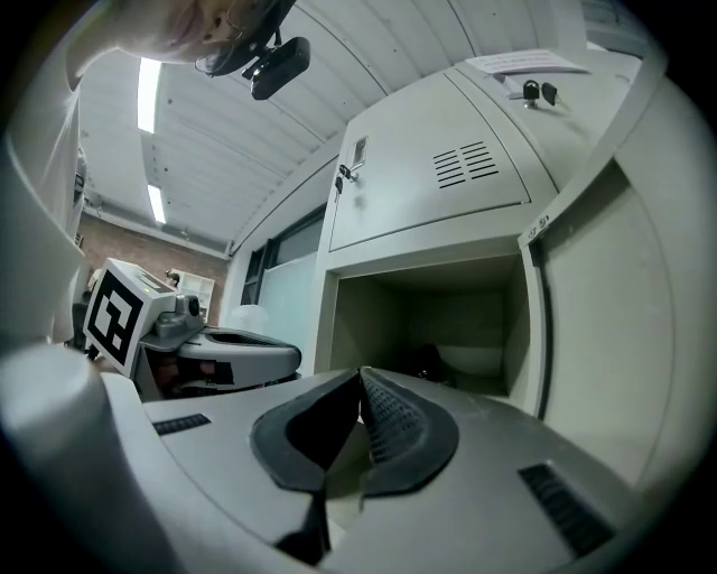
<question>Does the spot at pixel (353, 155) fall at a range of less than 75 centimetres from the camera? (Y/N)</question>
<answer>Y</answer>
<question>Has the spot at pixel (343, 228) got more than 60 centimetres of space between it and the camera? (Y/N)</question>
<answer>N</answer>
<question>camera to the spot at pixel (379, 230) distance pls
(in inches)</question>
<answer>about 8.2 inches</answer>
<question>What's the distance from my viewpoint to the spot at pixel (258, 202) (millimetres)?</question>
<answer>about 2187 millimetres</answer>
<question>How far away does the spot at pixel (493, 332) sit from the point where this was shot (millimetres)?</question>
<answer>about 392 millimetres</answer>
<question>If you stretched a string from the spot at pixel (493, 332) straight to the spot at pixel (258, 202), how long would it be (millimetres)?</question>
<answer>about 2963 millimetres</answer>
